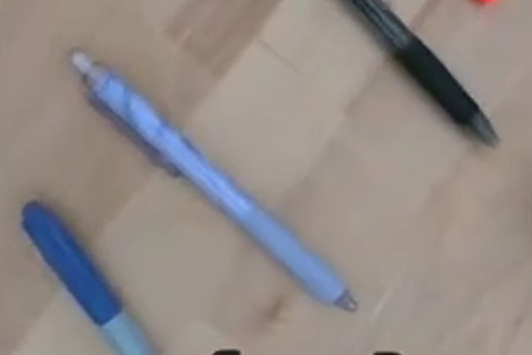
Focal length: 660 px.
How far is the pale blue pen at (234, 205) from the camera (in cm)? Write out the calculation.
Real size ≈ 14.4 cm
Edge pixels: (71, 57), (350, 311)
Size in pixels = √((350 - 71)² + (311 - 57)²) = 377 px
Depth = focal length · real size / size in pixels = 660 · 14.4 / 377 = 25.2 cm
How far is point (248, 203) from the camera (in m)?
0.248
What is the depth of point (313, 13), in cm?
24.7
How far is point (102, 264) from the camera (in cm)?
25.2
